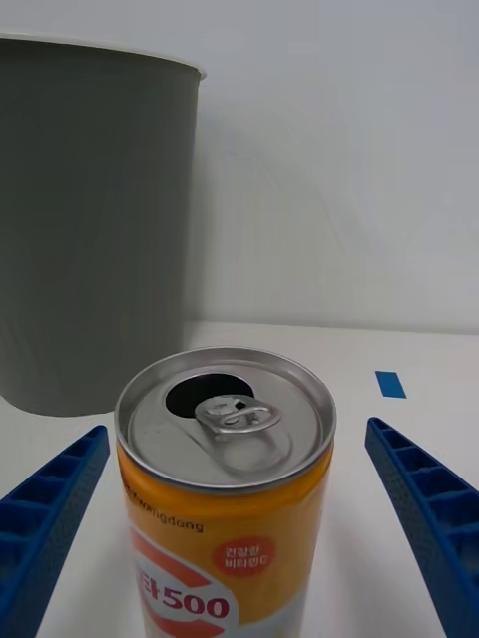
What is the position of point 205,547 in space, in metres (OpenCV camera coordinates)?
(-0.006, 0.045, 0.077)

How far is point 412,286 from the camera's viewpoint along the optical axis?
16.11 inches

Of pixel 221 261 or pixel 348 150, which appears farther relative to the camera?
pixel 221 261

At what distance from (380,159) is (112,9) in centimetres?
26.6

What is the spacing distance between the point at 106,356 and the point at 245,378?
0.192 m

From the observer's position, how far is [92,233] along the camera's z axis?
0.231 meters

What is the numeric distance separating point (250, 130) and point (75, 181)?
20.4 centimetres

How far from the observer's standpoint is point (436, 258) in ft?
1.294

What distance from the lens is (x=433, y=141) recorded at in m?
0.348

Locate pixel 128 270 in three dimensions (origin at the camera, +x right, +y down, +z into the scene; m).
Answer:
(-0.069, -0.033, 0.254)

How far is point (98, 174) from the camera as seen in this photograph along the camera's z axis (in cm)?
21.6

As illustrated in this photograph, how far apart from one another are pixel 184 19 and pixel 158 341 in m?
0.271

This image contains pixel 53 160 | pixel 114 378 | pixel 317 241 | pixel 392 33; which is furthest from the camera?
pixel 317 241

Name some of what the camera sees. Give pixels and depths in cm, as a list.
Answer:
- can [226, 499]: 7.2 cm
- gray bin [90, 230]: 22.9 cm

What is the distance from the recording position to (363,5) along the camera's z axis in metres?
0.311

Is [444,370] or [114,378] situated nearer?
[114,378]

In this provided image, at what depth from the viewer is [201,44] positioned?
332 mm

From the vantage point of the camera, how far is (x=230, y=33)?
1.071 feet
